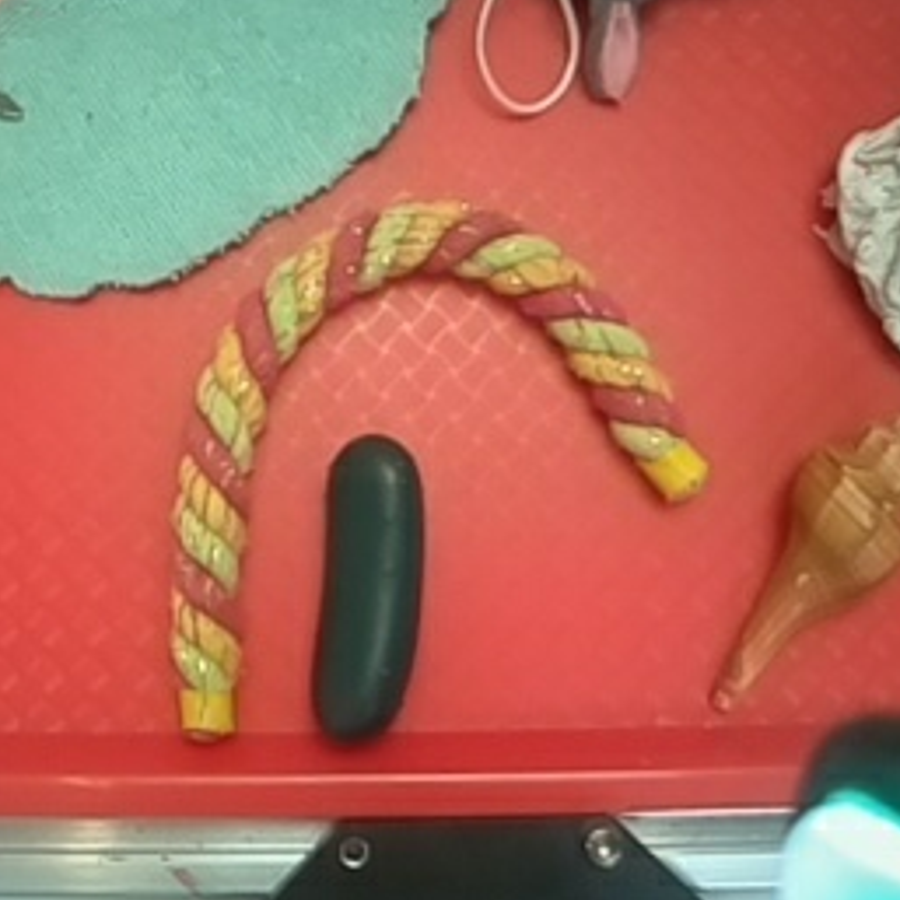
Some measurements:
Compared with the dark capsule, the teal knitted cloth at (169, 47) sits to the left in the photo.
The side of the image the dark capsule must move toward to reach the brown shell is the right.
Sliding the teal knitted cloth at (169, 47) over to the brown shell would move it in the image in this vertical direction: down.
